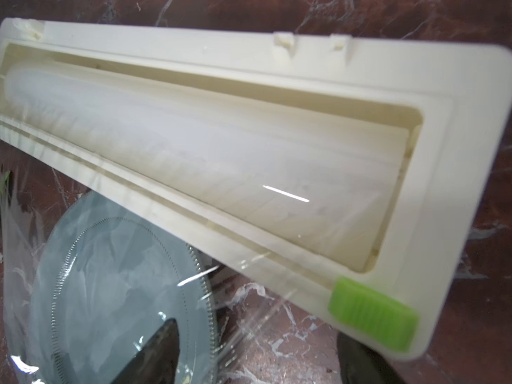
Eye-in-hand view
Would you say the plate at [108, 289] is left or right of the gripper? Tell me briefly.
Left!
If the hand keeps moving straight where it points, how far until the fingertips are level with the plate? Tell me briefly.
Still 87 millimeters.
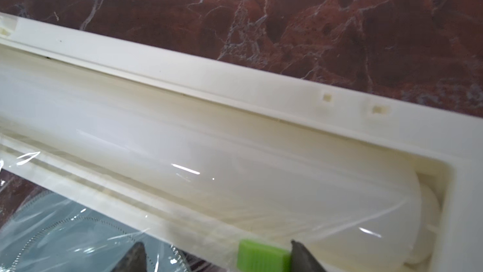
Would you say the grey-blue plate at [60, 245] is left or right of the gripper? Tell me briefly.
Left!
If the hand keeps moving straight where it points, how far until the fingertips are level with the grey-blue plate? Tell me briefly.
Still 72 millimeters.
